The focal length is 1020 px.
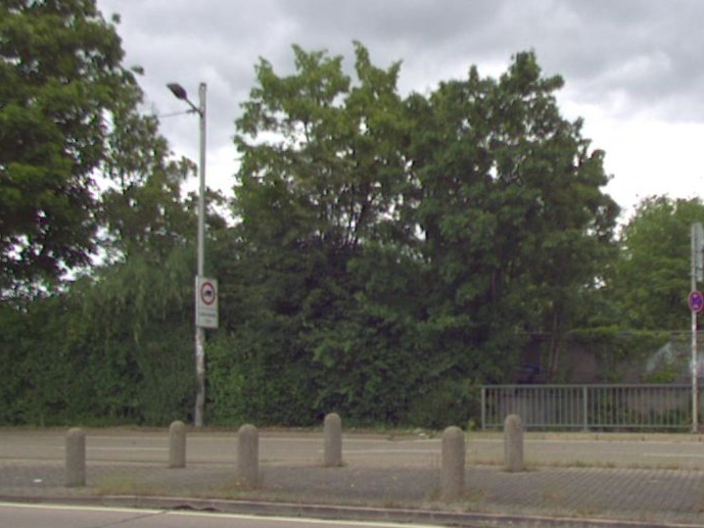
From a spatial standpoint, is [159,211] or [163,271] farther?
[159,211]

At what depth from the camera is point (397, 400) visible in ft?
77.0

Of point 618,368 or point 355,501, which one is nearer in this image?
point 355,501

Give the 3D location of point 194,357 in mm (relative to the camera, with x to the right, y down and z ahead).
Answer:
(-3933, 2304, 25671)

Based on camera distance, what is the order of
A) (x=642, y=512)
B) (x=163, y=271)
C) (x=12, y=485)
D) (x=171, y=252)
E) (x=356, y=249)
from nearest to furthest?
(x=642, y=512) < (x=12, y=485) < (x=356, y=249) < (x=163, y=271) < (x=171, y=252)

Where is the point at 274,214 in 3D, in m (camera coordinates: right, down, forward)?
(-1.88, -1.15, 25.30)

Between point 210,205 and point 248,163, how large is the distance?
235 inches

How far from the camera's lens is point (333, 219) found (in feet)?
91.0

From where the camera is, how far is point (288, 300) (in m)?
25.3

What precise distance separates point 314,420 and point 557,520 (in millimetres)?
16960

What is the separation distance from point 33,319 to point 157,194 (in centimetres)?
489

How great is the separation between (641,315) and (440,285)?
1514cm

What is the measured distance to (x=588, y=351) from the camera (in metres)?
29.5

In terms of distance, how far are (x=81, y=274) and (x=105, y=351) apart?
3.90 meters

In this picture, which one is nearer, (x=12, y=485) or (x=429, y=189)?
(x=12, y=485)

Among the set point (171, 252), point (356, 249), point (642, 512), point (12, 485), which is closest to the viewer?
point (642, 512)

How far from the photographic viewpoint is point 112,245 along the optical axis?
92.4 ft

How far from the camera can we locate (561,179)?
2491 cm

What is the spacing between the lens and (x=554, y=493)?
1047 centimetres

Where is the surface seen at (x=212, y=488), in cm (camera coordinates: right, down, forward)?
(-166, 259, 1196)

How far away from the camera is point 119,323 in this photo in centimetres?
2692

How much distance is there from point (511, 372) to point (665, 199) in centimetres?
2024

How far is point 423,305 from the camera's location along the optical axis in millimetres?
24283
